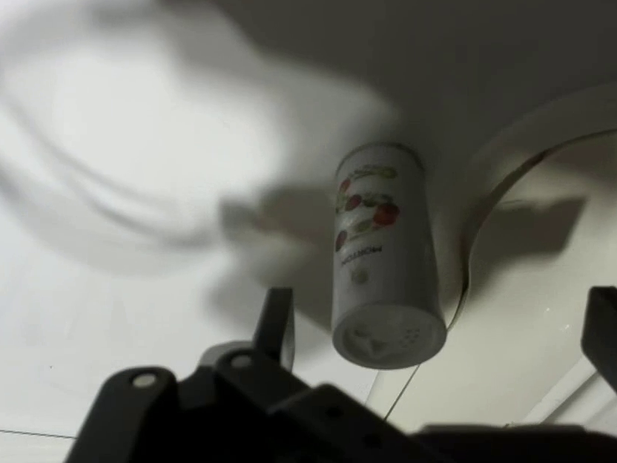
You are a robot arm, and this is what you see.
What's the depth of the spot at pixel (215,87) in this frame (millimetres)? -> 221 mm
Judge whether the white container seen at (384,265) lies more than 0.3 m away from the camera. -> No
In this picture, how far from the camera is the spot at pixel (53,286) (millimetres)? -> 314 mm
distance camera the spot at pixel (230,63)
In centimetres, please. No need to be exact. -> 21 cm
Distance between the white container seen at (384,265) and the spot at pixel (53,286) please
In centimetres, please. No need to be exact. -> 21 cm
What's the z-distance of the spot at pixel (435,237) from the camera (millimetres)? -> 269 mm
